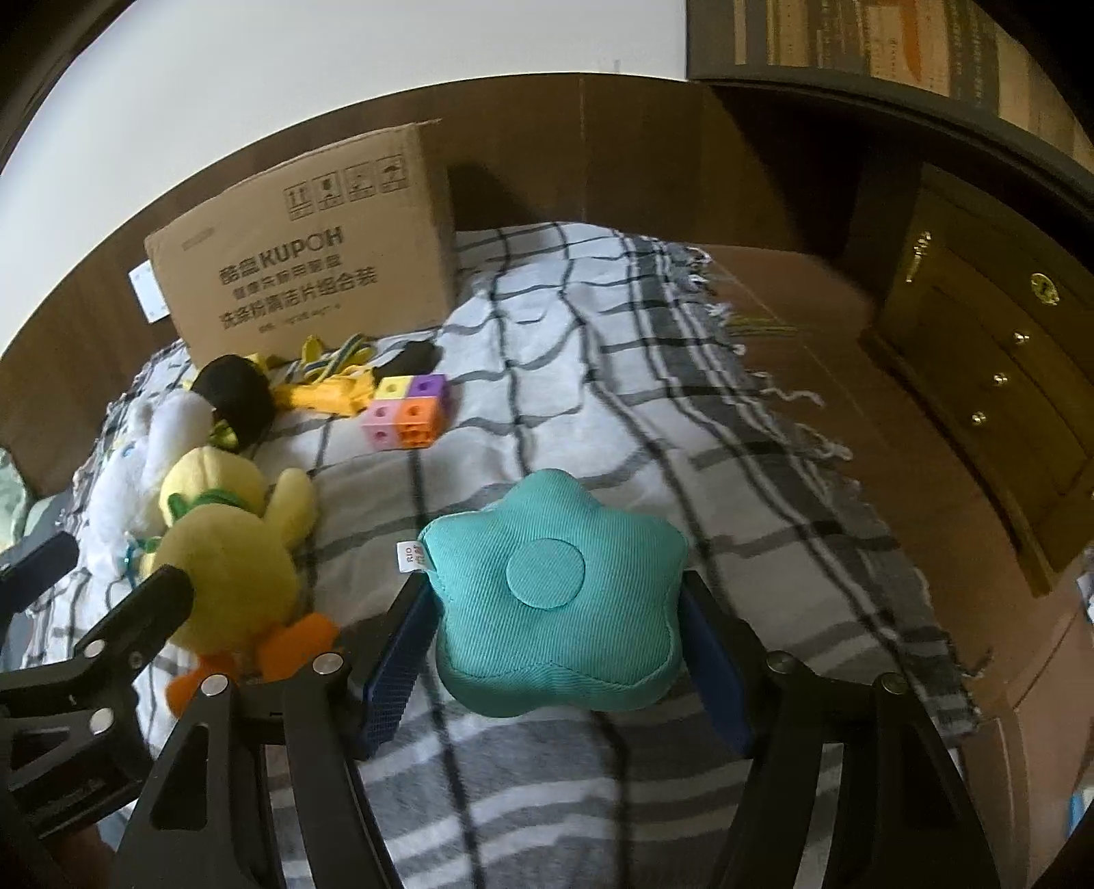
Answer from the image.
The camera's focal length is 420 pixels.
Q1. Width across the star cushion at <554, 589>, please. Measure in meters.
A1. 0.061 m

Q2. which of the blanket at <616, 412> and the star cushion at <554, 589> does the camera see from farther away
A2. The blanket, by depth.

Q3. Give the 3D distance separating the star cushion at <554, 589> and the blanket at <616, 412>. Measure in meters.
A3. About 0.114 m, straight-line.

